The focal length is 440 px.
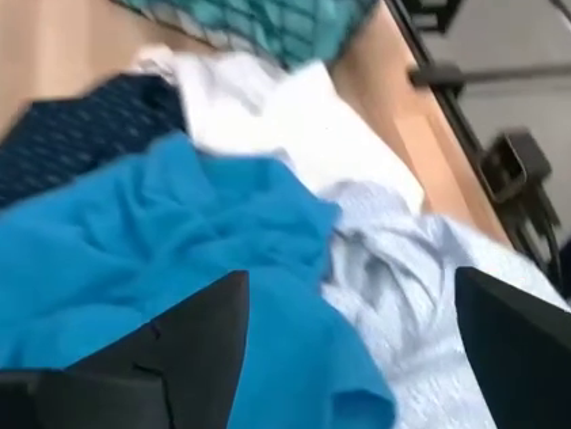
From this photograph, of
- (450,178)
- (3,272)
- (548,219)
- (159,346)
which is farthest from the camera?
(450,178)

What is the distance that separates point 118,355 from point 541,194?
1.176 ft

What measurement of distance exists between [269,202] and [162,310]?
87 mm

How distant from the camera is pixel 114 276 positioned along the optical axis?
24.2 centimetres

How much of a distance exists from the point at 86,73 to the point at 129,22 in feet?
0.259

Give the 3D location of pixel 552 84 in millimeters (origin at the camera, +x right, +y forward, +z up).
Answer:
(1115, 1741, 541)

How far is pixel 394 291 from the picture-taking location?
0.802ft

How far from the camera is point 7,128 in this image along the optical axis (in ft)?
1.192

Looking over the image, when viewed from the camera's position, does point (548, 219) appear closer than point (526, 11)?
Yes

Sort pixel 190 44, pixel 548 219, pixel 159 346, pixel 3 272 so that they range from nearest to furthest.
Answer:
pixel 159 346
pixel 3 272
pixel 548 219
pixel 190 44

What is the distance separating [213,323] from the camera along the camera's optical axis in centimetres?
7.8

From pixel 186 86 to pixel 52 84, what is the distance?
4.81 inches

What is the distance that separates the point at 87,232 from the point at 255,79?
0.701ft

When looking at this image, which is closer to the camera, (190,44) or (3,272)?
(3,272)

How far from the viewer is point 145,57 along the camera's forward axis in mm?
401

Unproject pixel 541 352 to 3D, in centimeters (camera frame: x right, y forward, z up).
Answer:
(4.2, 6.9, -2.3)

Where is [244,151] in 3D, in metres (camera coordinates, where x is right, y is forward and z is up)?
(-0.033, 0.364, 0.052)

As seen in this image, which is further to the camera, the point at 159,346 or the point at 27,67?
the point at 27,67

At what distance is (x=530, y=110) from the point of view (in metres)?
1.651

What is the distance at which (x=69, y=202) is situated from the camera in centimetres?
25.4

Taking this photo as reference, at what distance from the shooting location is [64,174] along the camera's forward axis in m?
0.298

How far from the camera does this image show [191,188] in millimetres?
275
